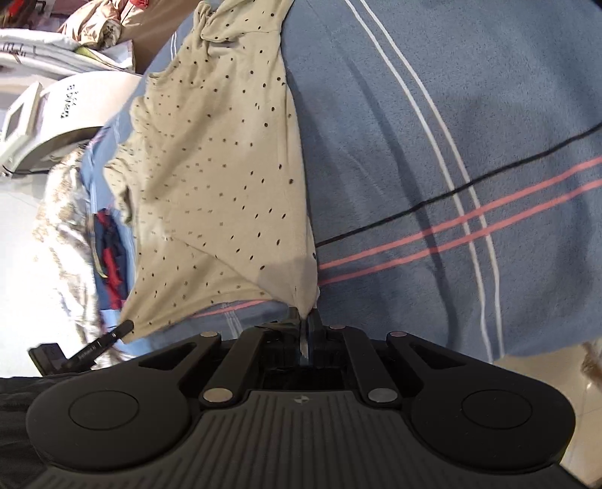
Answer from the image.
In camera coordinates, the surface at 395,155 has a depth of 190 millimeters.
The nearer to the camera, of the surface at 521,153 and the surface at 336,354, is the surface at 336,354.
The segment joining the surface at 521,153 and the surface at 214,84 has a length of 338 millimeters.
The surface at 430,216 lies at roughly 179 millimeters from the camera.
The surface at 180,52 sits 359 millimeters from the camera.
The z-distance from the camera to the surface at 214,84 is 301 millimeters.
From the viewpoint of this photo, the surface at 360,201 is 212 millimeters away.
